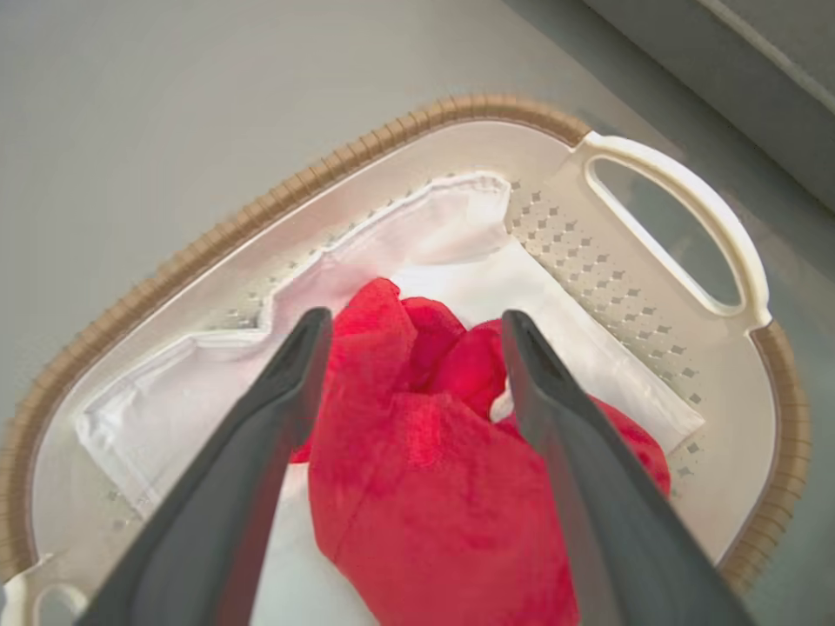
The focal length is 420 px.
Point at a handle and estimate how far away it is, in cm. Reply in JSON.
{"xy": [611, 149], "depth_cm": 18.8}
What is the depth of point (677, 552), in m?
0.055
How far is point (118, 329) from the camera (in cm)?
16.1
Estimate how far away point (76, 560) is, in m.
0.153
